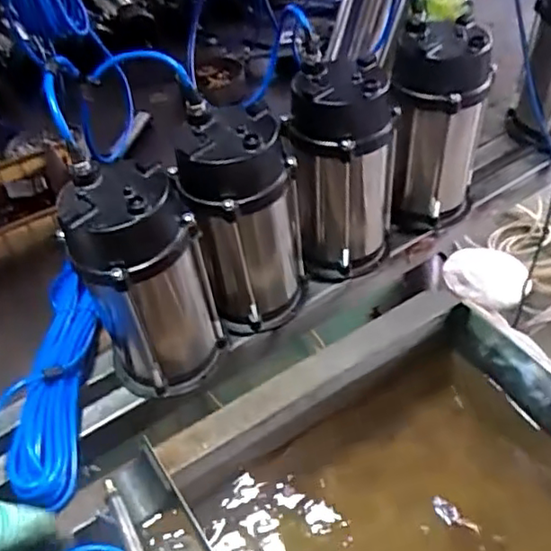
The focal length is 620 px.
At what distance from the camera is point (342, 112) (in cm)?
66.2

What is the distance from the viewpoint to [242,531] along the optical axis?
679 mm

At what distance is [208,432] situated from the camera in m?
0.677

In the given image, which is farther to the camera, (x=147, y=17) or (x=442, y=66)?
(x=147, y=17)

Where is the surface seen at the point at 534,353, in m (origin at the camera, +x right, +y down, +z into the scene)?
(0.301, 0.091, 0.729)

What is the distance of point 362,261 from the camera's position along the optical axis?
2.685ft

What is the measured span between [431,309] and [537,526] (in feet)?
0.988

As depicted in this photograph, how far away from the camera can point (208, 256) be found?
2.336 feet

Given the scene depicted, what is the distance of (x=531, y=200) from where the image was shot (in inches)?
78.09

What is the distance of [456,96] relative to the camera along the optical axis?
2.412 feet

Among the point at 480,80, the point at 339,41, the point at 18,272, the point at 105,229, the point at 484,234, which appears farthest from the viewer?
the point at 484,234

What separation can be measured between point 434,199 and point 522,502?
40.5cm

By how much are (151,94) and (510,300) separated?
0.934 metres

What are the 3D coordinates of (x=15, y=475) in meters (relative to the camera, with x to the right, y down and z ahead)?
(-0.264, 0.204, 0.617)

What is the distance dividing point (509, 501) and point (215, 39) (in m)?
1.064

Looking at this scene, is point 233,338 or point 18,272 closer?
point 233,338

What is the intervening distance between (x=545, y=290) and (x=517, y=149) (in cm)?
82.3

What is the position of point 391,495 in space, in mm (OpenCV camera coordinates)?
(154, 292, 819)

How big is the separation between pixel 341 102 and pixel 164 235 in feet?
0.794

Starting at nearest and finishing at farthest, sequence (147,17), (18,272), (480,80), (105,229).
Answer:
(105,229) → (480,80) → (18,272) → (147,17)

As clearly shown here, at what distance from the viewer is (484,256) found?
1562mm

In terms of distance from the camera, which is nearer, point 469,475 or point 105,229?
point 105,229

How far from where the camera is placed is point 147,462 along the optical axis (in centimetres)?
64.1
